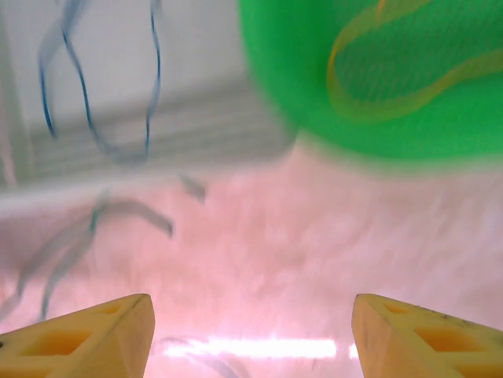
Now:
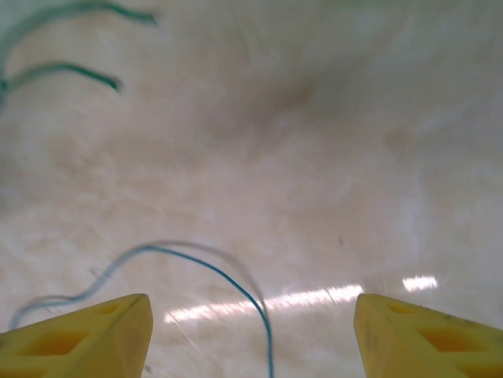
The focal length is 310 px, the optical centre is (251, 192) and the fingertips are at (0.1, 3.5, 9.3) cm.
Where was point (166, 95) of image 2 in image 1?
[204, 246]
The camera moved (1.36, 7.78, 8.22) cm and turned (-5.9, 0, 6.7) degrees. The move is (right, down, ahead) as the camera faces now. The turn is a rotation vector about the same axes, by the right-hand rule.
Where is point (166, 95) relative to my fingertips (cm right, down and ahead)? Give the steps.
Same point in image 1: (204, 246)
Lens distortion: small
Corrected for the turn = (204, 246) rotated by (5.9, 0, -6.7) degrees = (209, 219)
Shift in y = 219 - 95 = 124 px
Pixels from centre = 219 - 192 = 27 px
Depth = (focal length * move down - pixels from centre * move ahead) / shift = (310 * 7.78 - 27 * 8.22) / 124 = (2411.8 - 221.94) / 124 = 2189.86 / 124 = 17.7 cm
Right of the camera = (x - centre x) * depth / focal length = (166 - 251) * 17.7 / 310 = -4.9 cm
Down from the camera = (y - centre y) * depth / focal length = (95 - 192) * 17.7 / 310 = -5.5 cm
Offset = (right, down, depth) - fingertips = (-4.9, -5.5, 17.7) - (0.1, 3.5, 9.3) = (-5.0, -9.0, 8.4) cm
Between the fingers? no
